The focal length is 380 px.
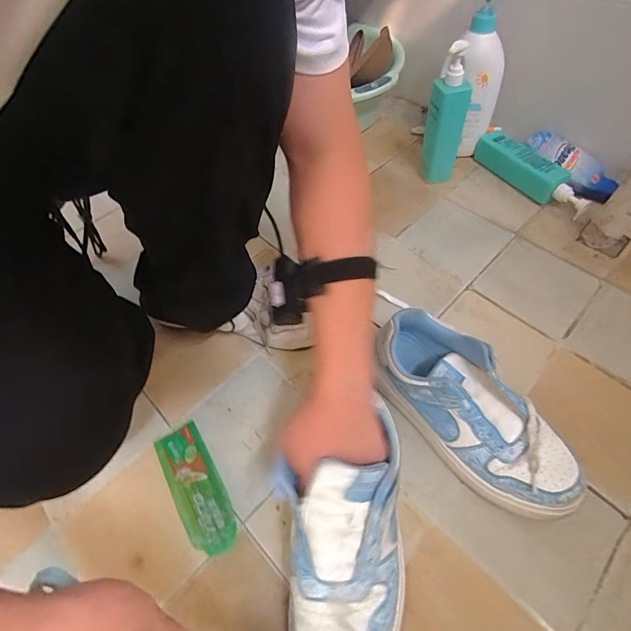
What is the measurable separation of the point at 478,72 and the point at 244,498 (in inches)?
31.30

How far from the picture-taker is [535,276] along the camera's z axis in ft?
1.96

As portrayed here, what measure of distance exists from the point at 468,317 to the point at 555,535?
0.28 meters

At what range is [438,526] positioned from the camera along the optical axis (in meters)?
0.42

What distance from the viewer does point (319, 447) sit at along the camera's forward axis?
1.144 feet

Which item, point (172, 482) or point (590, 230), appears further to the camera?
point (590, 230)

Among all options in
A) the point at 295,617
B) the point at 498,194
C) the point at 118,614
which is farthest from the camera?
the point at 498,194

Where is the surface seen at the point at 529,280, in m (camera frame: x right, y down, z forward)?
(0.344, -0.057, 0.594)

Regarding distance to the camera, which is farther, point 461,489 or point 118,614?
point 461,489

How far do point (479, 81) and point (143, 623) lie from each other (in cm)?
85.0

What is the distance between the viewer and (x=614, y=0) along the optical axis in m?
0.69

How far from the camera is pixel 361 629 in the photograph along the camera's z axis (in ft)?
1.11

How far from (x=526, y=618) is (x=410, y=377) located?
0.25m

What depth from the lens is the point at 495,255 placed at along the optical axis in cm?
62.5

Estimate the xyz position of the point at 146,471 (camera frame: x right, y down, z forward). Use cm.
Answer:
(-20.4, 18.7, 47.0)

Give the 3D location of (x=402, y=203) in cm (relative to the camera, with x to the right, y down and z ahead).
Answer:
(17.2, -22.3, 73.4)

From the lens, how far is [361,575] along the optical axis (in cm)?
34.9

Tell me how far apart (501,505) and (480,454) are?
0.214 feet

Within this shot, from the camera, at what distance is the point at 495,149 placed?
28.55 inches

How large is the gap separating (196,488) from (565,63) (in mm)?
1085

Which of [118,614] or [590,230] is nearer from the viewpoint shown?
[118,614]

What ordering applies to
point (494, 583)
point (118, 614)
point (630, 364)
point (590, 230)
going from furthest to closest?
point (590, 230)
point (630, 364)
point (494, 583)
point (118, 614)

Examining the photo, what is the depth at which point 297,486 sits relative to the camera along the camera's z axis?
362mm
